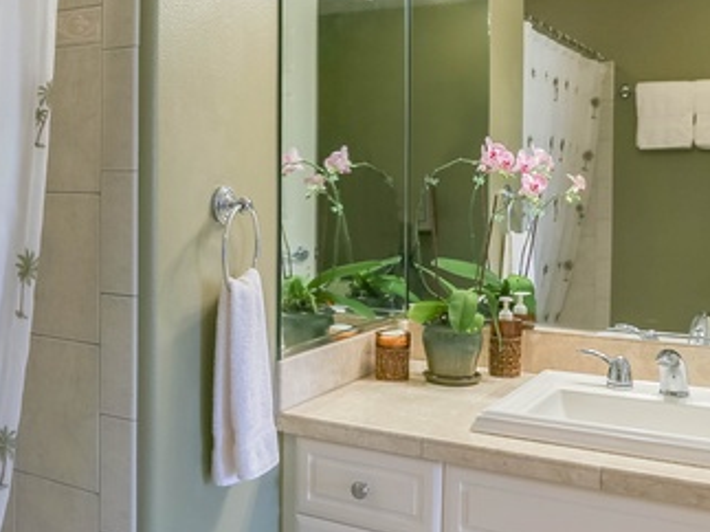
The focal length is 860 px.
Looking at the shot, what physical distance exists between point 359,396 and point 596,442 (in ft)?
1.79

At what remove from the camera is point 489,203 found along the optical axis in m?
2.36

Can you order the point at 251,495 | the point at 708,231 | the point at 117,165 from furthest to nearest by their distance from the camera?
the point at 708,231 → the point at 251,495 → the point at 117,165

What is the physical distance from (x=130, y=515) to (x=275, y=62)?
934 mm

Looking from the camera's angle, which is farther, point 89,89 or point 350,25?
point 350,25

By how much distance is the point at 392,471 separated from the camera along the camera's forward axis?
69.6 inches

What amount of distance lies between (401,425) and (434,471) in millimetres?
114

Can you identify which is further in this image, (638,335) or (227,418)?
(638,335)

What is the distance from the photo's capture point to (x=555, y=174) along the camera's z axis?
227cm

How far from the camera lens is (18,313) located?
55.0 inches

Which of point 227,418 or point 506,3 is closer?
point 227,418

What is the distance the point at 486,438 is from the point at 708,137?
3.11 ft

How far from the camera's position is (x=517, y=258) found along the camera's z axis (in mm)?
2317

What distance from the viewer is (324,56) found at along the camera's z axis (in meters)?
2.07

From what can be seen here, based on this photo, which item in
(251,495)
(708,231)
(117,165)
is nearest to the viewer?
(117,165)

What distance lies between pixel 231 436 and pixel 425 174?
42.5 inches

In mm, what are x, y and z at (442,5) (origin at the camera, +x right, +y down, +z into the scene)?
(232, -732, 2404)

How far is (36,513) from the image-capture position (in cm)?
161

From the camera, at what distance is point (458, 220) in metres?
2.41

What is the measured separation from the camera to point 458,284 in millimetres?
2380

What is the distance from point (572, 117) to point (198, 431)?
48.9 inches

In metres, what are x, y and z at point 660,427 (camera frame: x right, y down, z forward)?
(0.63, 0.33, 2.01)

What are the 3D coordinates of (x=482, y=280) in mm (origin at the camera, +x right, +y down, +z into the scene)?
(311, 28, 2323)
